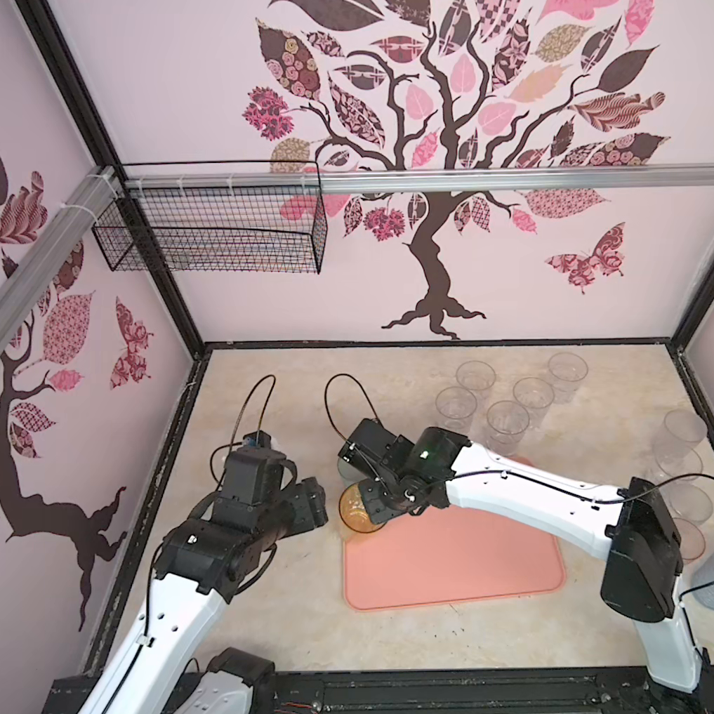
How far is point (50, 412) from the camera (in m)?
0.782
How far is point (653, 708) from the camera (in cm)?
73.4
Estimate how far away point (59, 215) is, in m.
0.790
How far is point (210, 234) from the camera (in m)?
1.231
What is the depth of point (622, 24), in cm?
77.1
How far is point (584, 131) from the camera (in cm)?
89.7
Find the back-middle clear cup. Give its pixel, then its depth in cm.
(535, 394), 109.1 cm
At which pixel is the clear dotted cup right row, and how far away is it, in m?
(686, 425), 1.007 m
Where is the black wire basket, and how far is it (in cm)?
(161, 216), 95.8 cm
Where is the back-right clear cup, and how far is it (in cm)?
(566, 369), 112.7 cm
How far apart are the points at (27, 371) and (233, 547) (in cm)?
48.4
